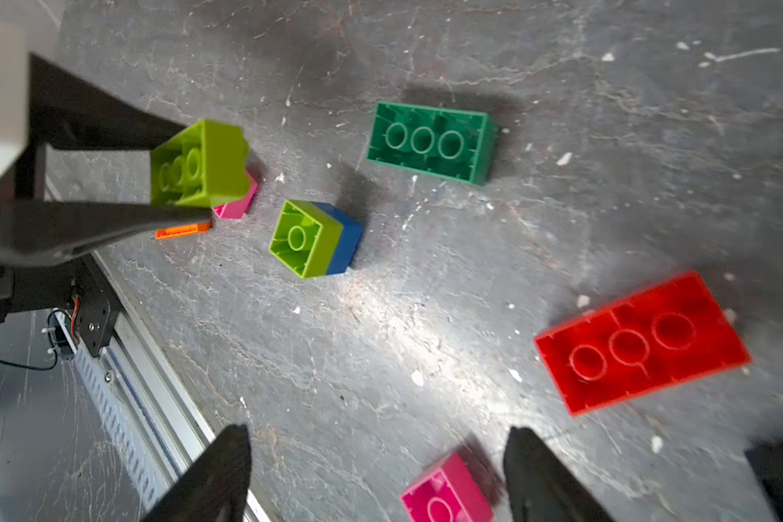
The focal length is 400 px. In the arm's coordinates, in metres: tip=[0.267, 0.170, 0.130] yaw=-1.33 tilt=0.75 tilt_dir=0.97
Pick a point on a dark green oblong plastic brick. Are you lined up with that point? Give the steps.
Dark green oblong plastic brick: pixel (441, 141)
Where the gripper would land, going straight down: (517, 342)
Gap right in the image ≈ -0.030 m
Gap up in the image ≈ 0.095 m
Image right, in the arm's axes = (cos(yaw), sin(yaw)) = (cos(-1.33), sin(-1.33)) = (0.238, -0.971)
Image up, in the arm's axes = (-sin(yaw), cos(yaw)) = (0.971, 0.238)
Move = gap right · image right + gap up · image up = -0.030 · (0.238, -0.971) + 0.095 · (0.971, 0.238) = (0.085, 0.052) m
Goal = tip + move = (0.267, 0.170) + (0.085, 0.052) = (0.352, 0.222) m
Length of the move = √(0.085² + 0.052²) = 0.100 m
Lined up (within 0.02 m)? 0.100 ≥ 0.02, so no
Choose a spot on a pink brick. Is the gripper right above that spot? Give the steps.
Pink brick: pixel (445, 502)
Where the gripper would land, going straight down: (517, 342)
Gap right in the image ≈ -0.031 m
Gap up in the image ≈ -0.074 m
Image right, in the arm's axes = (cos(yaw), sin(yaw)) = (cos(-1.33), sin(-1.33)) = (0.238, -0.971)
Image up, in the arm's axes = (-sin(yaw), cos(yaw)) = (0.971, 0.238)
Move = gap right · image right + gap up · image up = -0.031 · (0.238, -0.971) + (-0.074) · (0.971, 0.238) = (-0.079, 0.012) m
Goal = tip + move = (0.267, 0.170) + (-0.079, 0.012) = (0.188, 0.182) m
Length of the move = √((-0.079)² + 0.012²) = 0.080 m
Lined up (within 0.02 m)? 0.080 ≥ 0.02, so no
